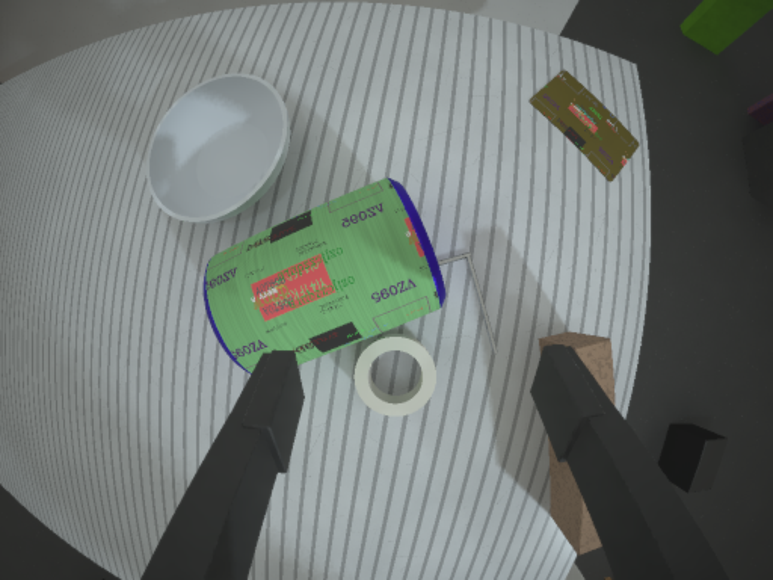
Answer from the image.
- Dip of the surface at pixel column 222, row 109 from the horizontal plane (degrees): 44°
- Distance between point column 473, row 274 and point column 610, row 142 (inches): 6.1 inches
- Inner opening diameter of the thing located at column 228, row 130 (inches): 4.0 inches
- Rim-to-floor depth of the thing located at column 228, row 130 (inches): 1.3 inches
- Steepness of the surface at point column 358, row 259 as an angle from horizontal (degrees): 4°
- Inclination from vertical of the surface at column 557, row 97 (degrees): 90°
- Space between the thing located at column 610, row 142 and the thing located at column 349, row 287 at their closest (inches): 5.2 inches
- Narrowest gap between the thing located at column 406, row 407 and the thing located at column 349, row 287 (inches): 0.3 inches
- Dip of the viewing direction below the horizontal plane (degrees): 87°
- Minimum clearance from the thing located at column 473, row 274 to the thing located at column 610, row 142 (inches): 4.6 inches
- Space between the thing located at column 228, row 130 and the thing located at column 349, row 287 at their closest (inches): 0.9 inches
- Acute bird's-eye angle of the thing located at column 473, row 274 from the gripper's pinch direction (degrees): 74°
